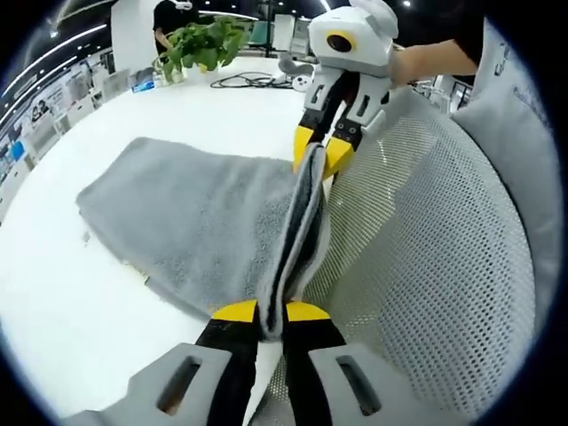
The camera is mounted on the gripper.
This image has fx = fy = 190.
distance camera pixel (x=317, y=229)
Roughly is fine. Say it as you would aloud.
fourteen centimetres

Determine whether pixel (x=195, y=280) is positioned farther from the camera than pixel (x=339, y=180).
no

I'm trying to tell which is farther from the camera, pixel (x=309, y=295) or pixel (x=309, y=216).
pixel (x=309, y=295)

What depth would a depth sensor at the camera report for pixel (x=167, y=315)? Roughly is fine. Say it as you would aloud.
thirteen centimetres

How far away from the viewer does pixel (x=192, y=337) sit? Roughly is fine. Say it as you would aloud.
twelve centimetres

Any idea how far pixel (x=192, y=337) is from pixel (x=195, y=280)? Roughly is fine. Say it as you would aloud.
five centimetres

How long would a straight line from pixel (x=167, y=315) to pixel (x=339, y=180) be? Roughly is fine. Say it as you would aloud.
twenty-six centimetres

